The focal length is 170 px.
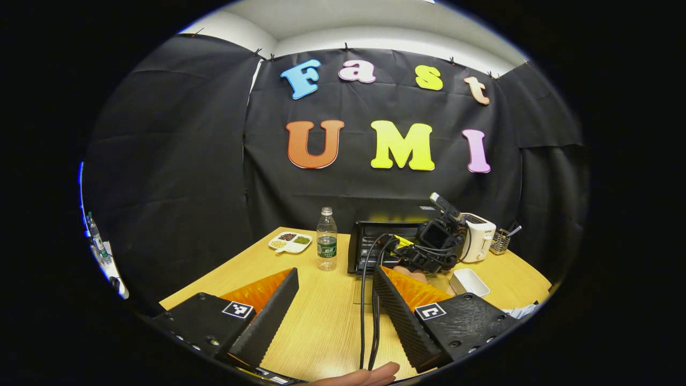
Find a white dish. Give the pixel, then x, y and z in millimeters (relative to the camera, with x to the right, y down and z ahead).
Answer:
[471, 281], at (346, 256, 298)

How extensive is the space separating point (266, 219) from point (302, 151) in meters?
0.461

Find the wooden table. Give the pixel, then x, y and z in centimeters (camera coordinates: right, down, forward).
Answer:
(321, 322), at (-4.0, 29.6, 26.1)

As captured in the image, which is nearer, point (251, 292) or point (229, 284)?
point (251, 292)

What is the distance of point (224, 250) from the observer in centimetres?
69.3

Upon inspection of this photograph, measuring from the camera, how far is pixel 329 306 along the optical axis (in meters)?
0.318

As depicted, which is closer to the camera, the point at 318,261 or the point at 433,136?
the point at 318,261

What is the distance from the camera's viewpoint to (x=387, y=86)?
74.8 centimetres

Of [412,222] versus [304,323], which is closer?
[304,323]

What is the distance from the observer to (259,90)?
2.470 ft

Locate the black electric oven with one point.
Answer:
(373,234)

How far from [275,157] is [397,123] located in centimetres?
67.6

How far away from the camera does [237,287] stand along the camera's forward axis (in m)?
0.329

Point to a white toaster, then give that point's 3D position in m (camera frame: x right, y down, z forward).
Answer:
[479,236], at (0.442, 0.146, 0.400)

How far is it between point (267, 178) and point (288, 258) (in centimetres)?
51.1

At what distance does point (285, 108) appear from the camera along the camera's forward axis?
2.642ft

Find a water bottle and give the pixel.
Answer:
(326, 239)

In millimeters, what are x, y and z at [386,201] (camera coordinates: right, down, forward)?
(222, 30, 819)

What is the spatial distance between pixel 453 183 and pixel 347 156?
0.577 m

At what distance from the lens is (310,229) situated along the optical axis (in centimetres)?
88.1

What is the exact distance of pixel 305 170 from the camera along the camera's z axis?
84.3cm

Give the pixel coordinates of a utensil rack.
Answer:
(501,242)

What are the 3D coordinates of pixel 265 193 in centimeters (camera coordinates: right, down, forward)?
(-41.4, -1.7, 87.9)
